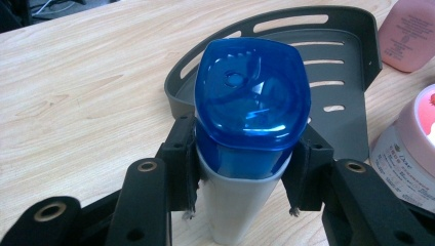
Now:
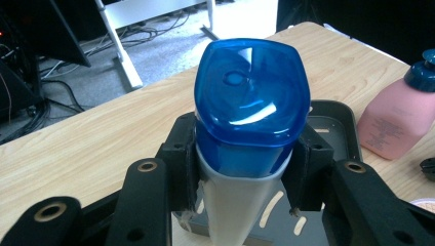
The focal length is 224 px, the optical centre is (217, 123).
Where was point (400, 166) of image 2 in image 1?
[416, 80]
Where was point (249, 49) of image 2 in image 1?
moved
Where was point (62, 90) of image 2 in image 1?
hidden
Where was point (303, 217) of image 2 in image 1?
hidden
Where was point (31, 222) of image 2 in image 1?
on the gripper
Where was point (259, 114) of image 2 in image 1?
moved
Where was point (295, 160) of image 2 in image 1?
on the gripper
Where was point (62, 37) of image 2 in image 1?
out of view
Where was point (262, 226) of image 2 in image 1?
hidden
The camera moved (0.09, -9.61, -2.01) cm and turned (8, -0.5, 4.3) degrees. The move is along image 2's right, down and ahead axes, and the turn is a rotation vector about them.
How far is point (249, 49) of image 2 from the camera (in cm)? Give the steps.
Same point in image 1: it moved, so can't triangulate
Estimated depth ≈ 8.1 cm
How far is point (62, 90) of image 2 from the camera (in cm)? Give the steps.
Same point in image 1: hidden, so can't triangulate
Estimated depth ≈ 148.9 cm
